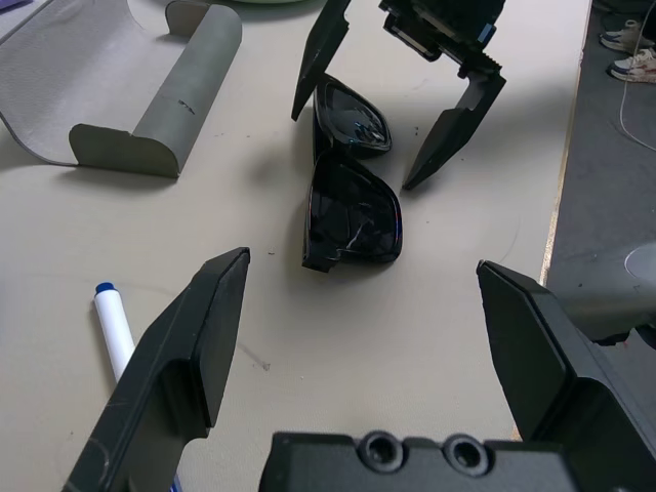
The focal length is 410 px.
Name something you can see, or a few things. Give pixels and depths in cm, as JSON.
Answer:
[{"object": "sunglasses", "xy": [349, 195], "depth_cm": 21.2}]

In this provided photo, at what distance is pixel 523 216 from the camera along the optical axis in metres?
0.240

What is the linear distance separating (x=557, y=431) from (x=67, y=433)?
0.164 m

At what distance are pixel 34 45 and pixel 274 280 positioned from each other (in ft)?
0.601

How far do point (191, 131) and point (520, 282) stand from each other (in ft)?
0.648

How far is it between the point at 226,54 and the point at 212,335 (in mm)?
252

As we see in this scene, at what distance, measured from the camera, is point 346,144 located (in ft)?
0.761

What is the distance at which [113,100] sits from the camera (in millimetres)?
261

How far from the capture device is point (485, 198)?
246mm

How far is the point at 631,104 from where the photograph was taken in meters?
1.766

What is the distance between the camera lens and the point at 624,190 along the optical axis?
1.423 m

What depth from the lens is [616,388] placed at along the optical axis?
7.3 cm

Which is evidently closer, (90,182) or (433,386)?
(433,386)

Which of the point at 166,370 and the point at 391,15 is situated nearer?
the point at 166,370

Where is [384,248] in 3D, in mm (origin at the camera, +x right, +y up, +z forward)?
(29, 0, 206)

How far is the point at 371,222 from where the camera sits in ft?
0.690

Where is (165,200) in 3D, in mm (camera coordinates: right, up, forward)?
(-88, 26, 220)

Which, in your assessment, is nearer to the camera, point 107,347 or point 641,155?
point 107,347
